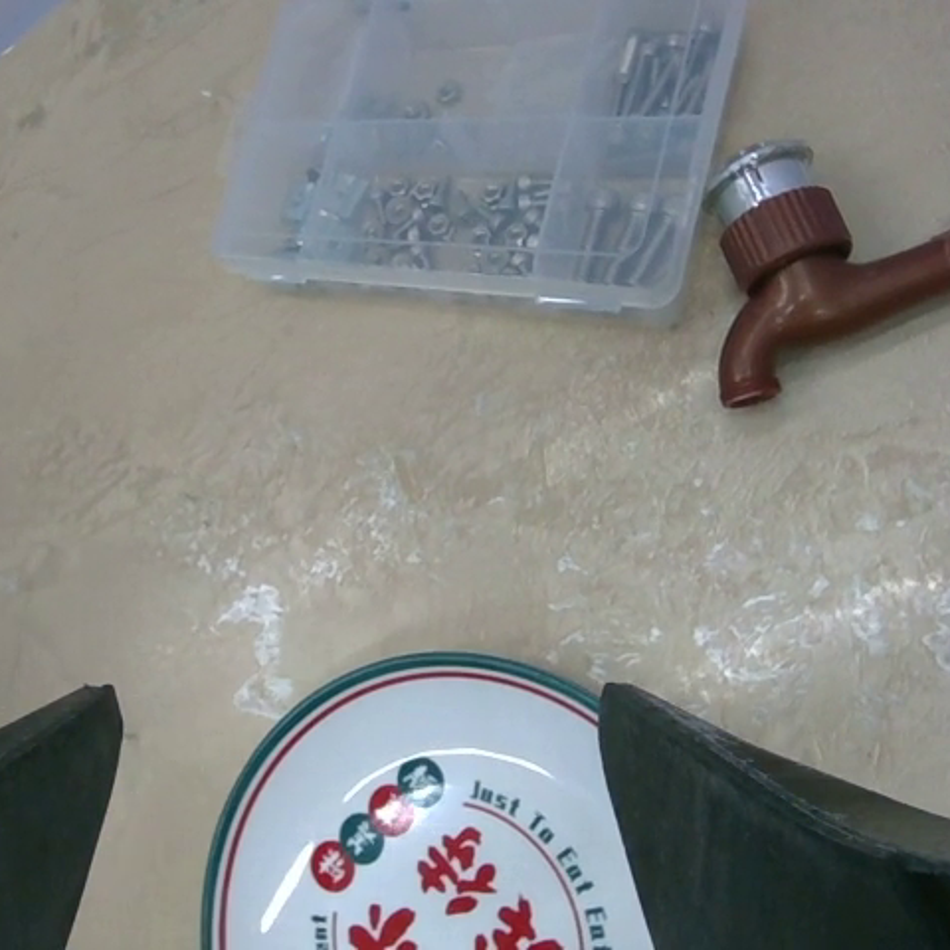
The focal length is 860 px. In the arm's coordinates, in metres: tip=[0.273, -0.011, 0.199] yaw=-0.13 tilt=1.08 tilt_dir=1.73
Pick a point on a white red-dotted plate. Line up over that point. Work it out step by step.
White red-dotted plate: pixel (416, 830)
Spot straight below the gripper: (604, 707)
Gap right in the image ≈ -0.069 m
Gap up in the image ≈ -0.043 m
Image right, in the arm's axes = (cos(yaw), sin(yaw)) = (cos(-0.13), sin(-0.13)) = (0.992, -0.130)
Image up, in the arm's axes = (-sin(yaw), cos(yaw)) = (0.130, 0.992)
Move = gap right × image right + gap up × image up = -0.069 × (0.992, -0.130) + (-0.043) × (0.130, 0.992) = (-0.074, -0.034) m
Goal = tip + move = (0.273, -0.011) + (-0.074, -0.034) = (0.199, -0.045) m
Length of the move = √((-0.074)² + (-0.034)²) = 0.081 m
Lined up already (within 0.02 m)? 0.081 ≥ 0.02, so no
